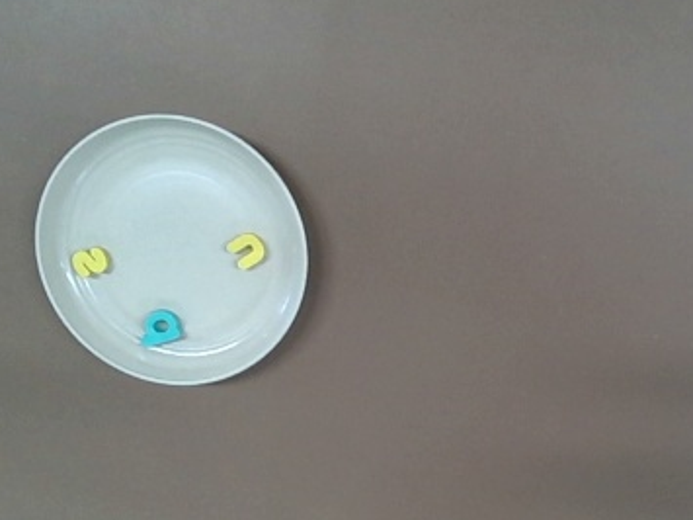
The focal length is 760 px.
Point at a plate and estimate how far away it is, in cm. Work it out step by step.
Position in the image: (170, 241)
Edges: (36, 250), (305, 250)
Span in the image = 305 - 36 = 269 px
True span ~ 19.8 cm
Depth = focal length * true span / span in the image = 760 * 19.8 / 269 = 55.9 cm
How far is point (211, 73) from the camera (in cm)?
54.0
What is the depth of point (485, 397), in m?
0.604
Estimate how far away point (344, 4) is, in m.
0.528
